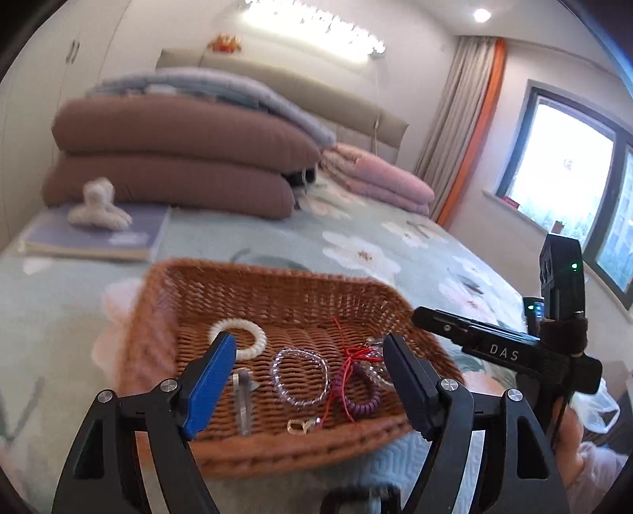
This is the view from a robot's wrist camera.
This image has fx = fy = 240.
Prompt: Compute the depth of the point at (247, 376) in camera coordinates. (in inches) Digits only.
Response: 6.9

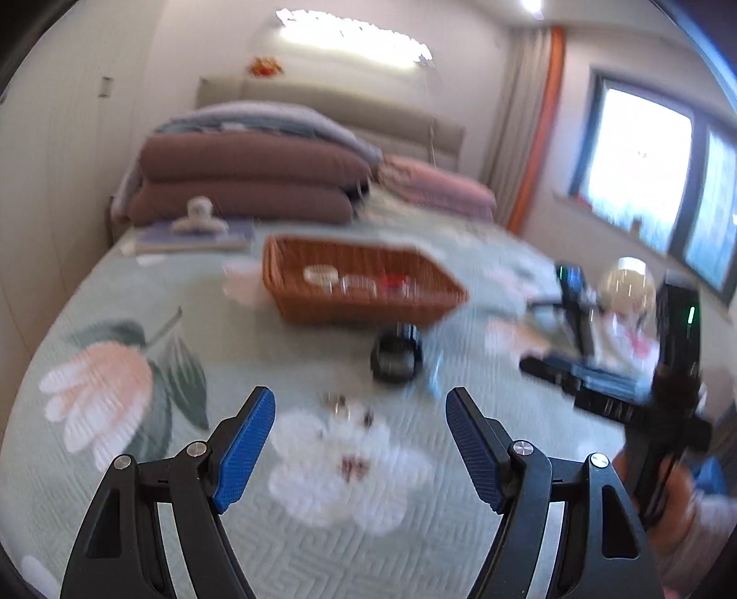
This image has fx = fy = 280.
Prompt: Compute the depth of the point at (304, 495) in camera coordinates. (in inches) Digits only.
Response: 7.3

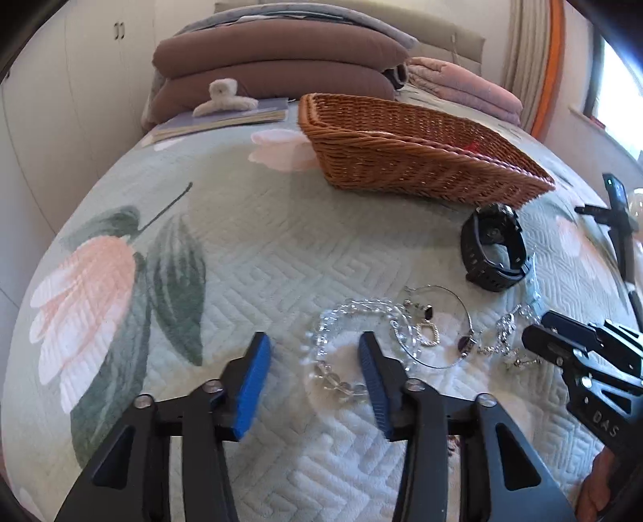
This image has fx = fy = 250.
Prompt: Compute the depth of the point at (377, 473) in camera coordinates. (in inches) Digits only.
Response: 3.3

